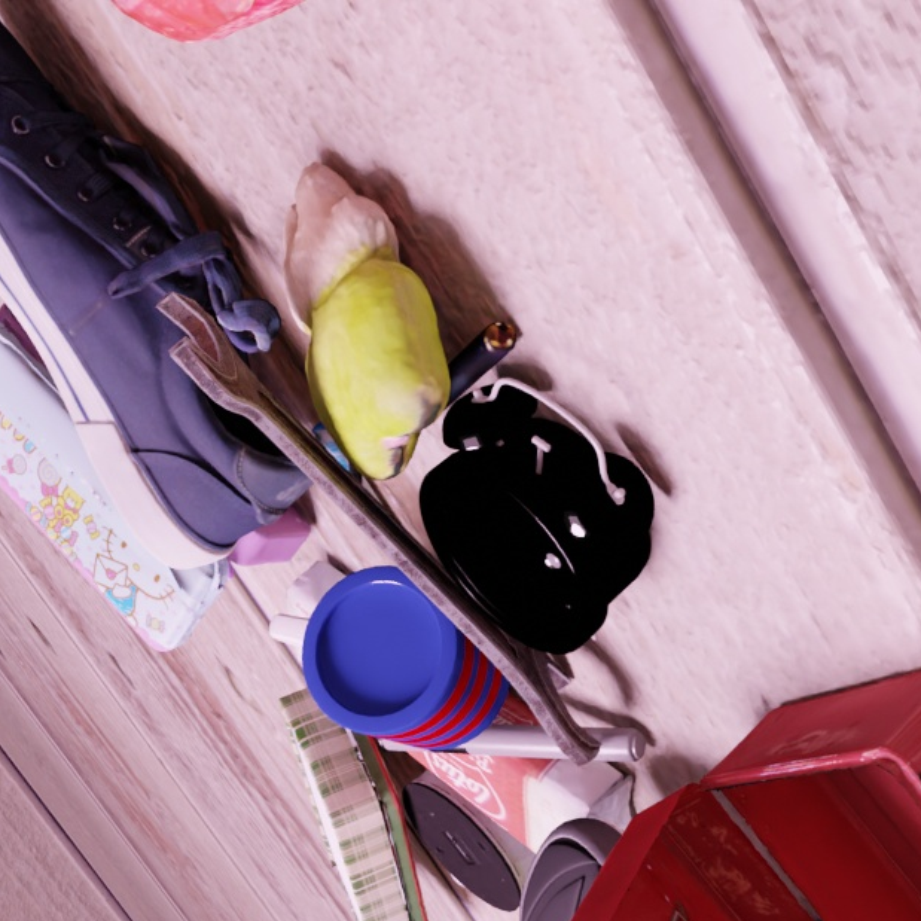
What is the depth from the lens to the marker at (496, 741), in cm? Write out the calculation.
Edges: (379, 741), (645, 746)
True size across the view ≈ 12.7 cm
Apparent size = √((645 − 379)² + (746 − 741)²) = 266 px
Focal length ≈ 1370 px
Distance = focal length × true size ÷ apparent size = 1370 × 12.7 ÷ 266 = 65.4 cm
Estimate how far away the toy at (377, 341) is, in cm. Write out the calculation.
Edges: (317, 162), (389, 480)
True size across the view ≈ 12.5 cm
Apparent size = √((389 − 317)² + (480 − 162)²) = 326 px
Distance = focal length × true size ÷ apparent size = 1370 × 12.5 ÷ 326 = 52.5 cm
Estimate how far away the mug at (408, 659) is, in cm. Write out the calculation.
Edges: (329, 586), (475, 739)
True size across the view ≈ 9.9 cm
Apparent size = √((475 − 329)² + (739 − 586)²) = 211 px
Distance = focal length × true size ÷ apparent size = 1370 × 9.9 ÷ 211 = 64.3 cm
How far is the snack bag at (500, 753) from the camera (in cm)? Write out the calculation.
Edges: (290, 592), (629, 819)
True size across the view ≈ 21.6 cm
Apparent size = √((629 − 290)² + (819 − 592)²) = 408 px
Distance = focal length × true size ÷ apparent size = 1370 × 21.6 ÷ 408 = 72.5 cm
